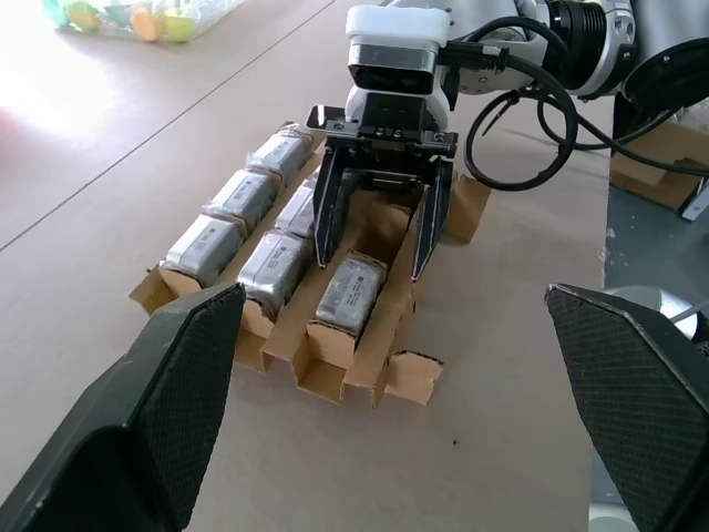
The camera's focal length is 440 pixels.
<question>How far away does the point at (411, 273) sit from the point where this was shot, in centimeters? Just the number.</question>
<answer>24.1</answer>
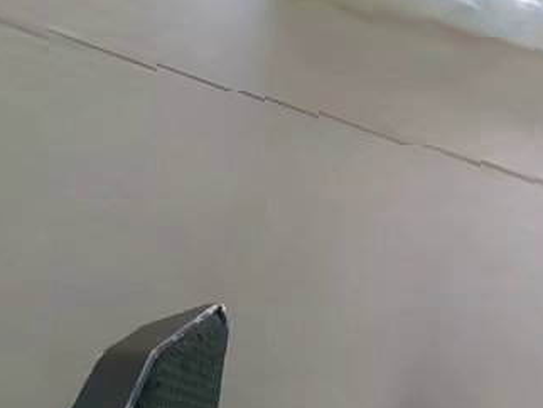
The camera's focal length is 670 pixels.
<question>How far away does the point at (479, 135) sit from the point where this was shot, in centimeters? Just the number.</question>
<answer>25.2</answer>
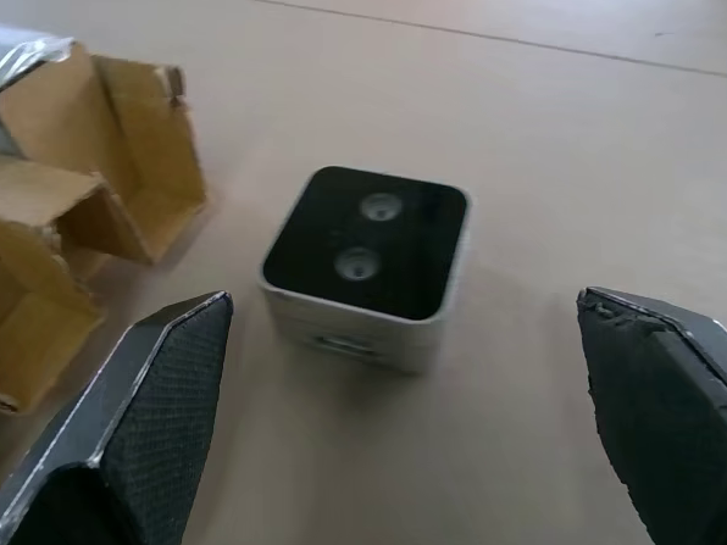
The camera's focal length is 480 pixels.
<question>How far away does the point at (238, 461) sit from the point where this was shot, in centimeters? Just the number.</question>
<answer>8.9</answer>
